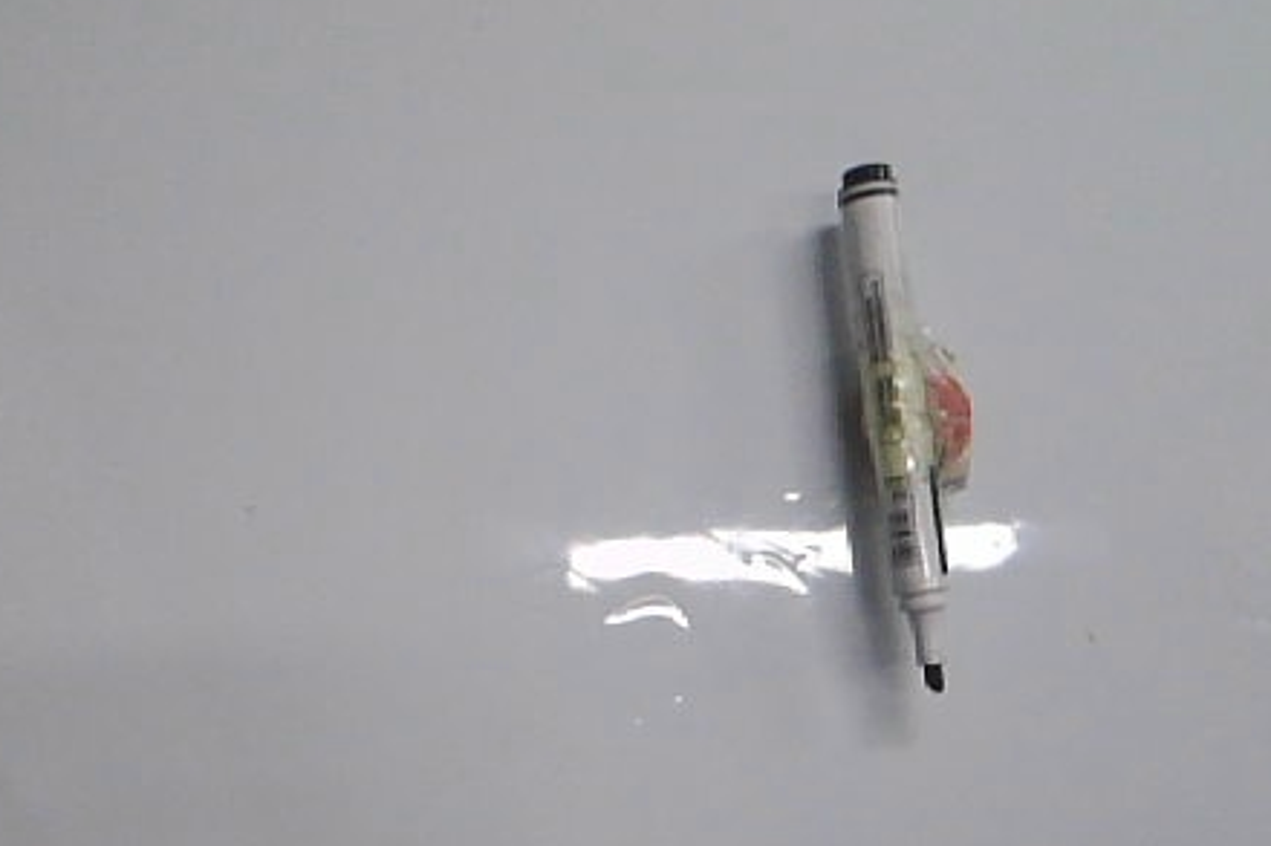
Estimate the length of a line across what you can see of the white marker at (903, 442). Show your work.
True size ~ 13.4 cm
Opposite edges: (858, 166), (943, 687)
Size in the image = sqrt((943 - 858)**2 + (687 - 166)**2) = 528 px
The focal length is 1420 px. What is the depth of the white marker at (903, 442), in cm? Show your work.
Depth = focal length * true size / size in the image = 1420 * 13.4 / 528 = 36.0 cm
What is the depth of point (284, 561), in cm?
36.9
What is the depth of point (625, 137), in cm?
38.1
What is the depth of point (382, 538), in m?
0.371
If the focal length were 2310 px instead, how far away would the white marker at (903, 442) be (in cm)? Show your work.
Depth = focal length * true size / size in the image = 2310 * 13.4 / 528 = 58.6 cm
